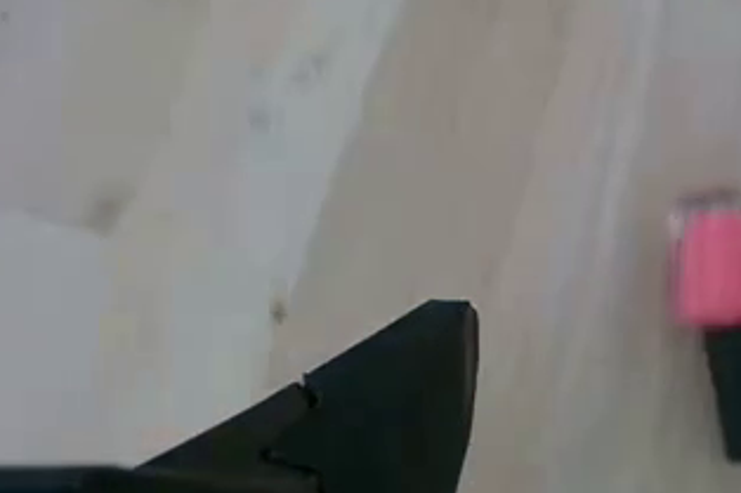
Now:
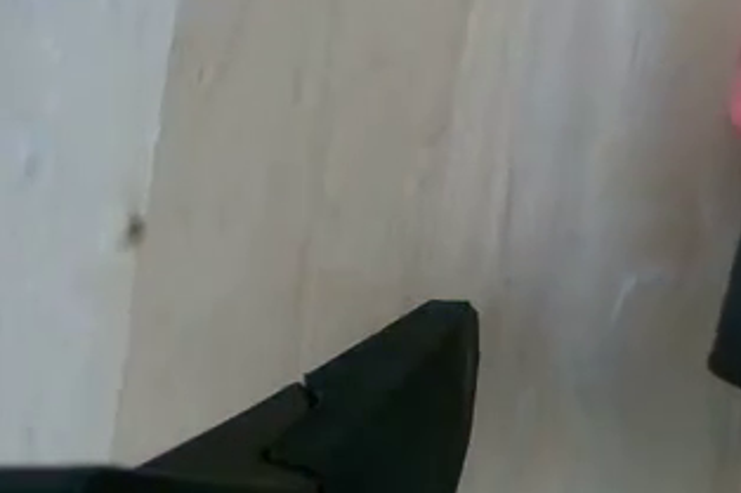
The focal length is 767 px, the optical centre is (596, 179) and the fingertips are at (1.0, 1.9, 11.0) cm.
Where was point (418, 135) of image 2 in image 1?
[476, 279]
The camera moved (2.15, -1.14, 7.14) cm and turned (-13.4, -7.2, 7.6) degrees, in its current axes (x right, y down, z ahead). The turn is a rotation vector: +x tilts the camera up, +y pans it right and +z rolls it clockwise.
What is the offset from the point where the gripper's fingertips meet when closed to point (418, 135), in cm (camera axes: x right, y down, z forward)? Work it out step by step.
Same point in image 1: (476, 279)
Lens distortion: small
Without the rotation = (476, 279) rotated by (13.4, 7.2, -7.6) degrees = (576, 107)
Shift in x = 576 − 418 = 158 px
Pixels from centre = 576 − 596 = -20 px
Depth = (focal length × move right − pixels from centre × move ahead) / shift = (767 × 2.15 − (-20) × 7.14) / 158 = (1649.05 − (-142.8)) / 158 = 1791.85 / 158 = 11.3 cm
Right of the camera = (x − centre x) × depth / focal length = (418 − 596) × 11.3 / 767 = -2.6 cm
Down from the camera = (y − centre y) × depth / focal length = (135 − 179) × 11.3 / 767 = -0.6 cm
From the fingertips = (right, down, depth) − fingertips = (-2.6, -0.6, 11.3) − (1.0, 1.9, 11.0) = (-3.6, -2.5, 0.3) cm
Between the fingers? no
